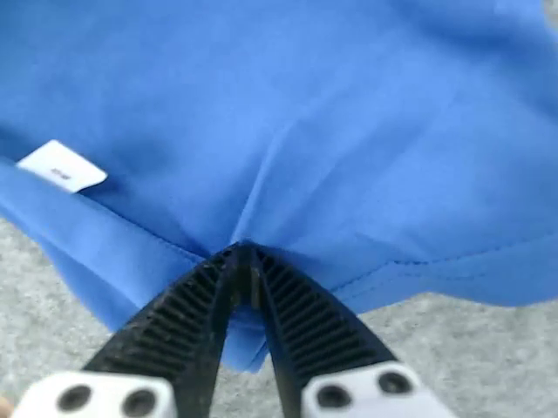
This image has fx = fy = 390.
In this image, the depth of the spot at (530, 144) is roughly 11.6 cm.
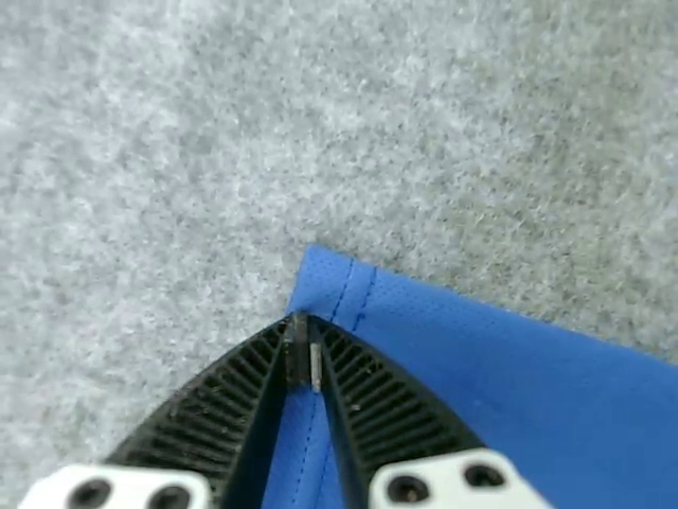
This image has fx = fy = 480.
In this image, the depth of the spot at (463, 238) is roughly 14.0 cm.
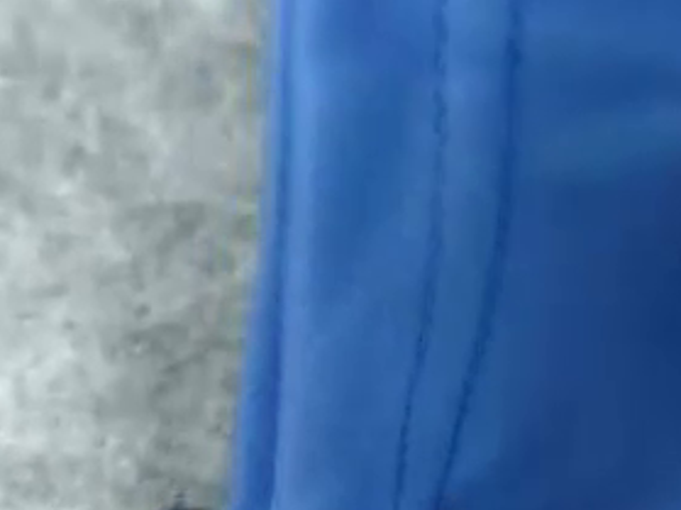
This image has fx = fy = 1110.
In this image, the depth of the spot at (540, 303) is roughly 11.9 cm.
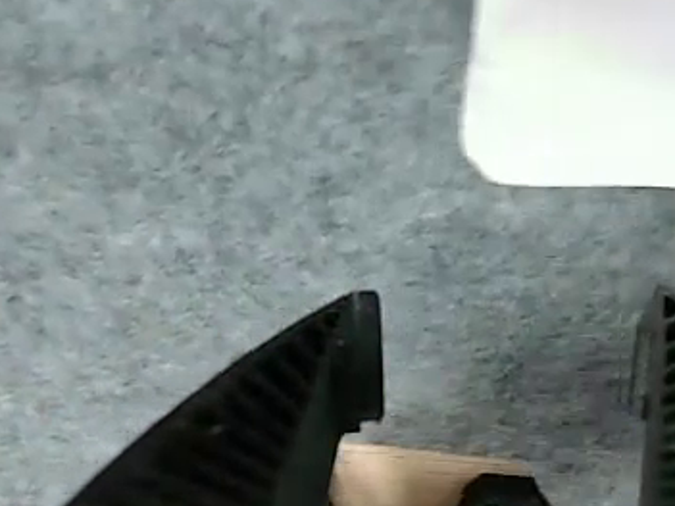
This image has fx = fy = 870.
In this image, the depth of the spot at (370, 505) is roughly 21.8 cm.
